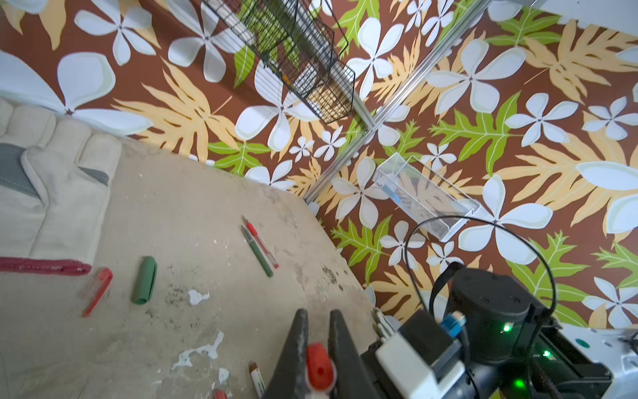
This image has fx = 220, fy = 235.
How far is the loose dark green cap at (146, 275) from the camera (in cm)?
25.1
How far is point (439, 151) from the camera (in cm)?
74.7
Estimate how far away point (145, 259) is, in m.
0.286
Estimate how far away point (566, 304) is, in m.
0.531
